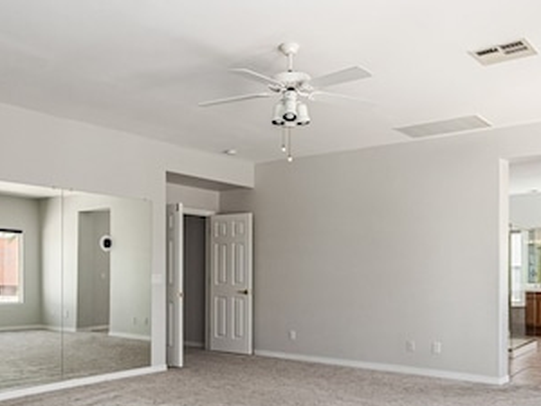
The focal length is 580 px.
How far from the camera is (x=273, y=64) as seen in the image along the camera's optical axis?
462 cm

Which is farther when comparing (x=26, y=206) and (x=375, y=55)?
(x=26, y=206)

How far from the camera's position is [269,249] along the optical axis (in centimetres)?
850

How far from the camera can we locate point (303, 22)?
395cm

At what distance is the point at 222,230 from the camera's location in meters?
8.84

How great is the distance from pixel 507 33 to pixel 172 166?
426 cm

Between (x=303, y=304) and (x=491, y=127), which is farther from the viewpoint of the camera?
(x=303, y=304)

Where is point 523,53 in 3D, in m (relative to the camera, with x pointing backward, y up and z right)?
(-4.65, 1.05, 1.80)

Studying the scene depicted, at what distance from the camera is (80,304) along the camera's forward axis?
611 cm

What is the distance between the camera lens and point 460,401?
18.6 feet

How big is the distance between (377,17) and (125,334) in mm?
4445

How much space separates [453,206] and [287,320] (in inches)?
106

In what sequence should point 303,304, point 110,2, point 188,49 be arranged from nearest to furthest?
1. point 110,2
2. point 188,49
3. point 303,304

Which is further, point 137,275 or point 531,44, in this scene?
point 137,275

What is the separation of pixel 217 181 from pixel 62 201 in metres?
2.59

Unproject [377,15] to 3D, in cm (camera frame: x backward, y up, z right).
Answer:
(-390, 115, 64)

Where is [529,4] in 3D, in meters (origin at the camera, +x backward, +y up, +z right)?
(-3.86, 1.16, 1.51)

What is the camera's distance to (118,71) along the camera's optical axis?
15.4 feet

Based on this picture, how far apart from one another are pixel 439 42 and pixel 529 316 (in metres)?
9.15

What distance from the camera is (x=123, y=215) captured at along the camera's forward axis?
21.8 feet

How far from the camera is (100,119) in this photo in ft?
20.1

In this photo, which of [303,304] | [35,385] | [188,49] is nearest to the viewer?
[188,49]

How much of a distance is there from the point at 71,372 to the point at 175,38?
3.74m
